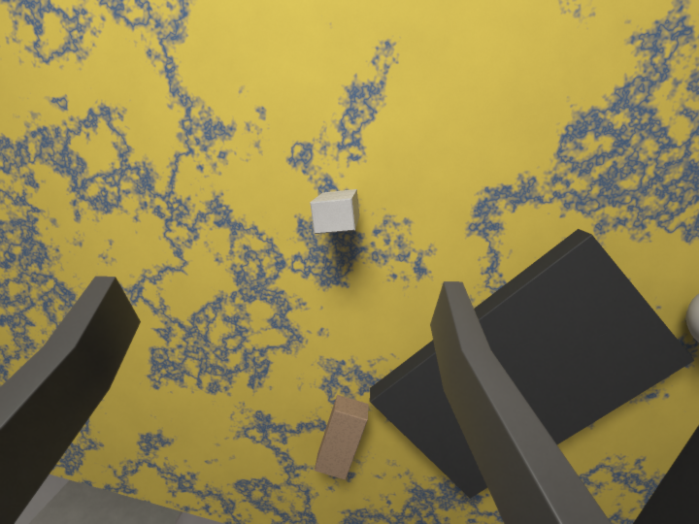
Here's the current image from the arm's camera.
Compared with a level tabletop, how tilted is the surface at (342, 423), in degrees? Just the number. 0
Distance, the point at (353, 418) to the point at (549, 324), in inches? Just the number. 7.6
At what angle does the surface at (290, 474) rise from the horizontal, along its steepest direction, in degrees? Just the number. 0
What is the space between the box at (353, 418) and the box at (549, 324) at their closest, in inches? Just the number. 0.5
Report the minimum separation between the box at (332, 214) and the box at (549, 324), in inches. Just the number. 5.2
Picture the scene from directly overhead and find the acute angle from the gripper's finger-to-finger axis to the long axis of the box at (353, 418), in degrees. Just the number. 75
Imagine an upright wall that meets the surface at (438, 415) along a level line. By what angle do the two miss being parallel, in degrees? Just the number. 90
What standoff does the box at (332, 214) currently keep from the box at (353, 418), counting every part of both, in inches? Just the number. 7.0
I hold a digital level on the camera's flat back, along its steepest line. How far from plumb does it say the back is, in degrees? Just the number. 73
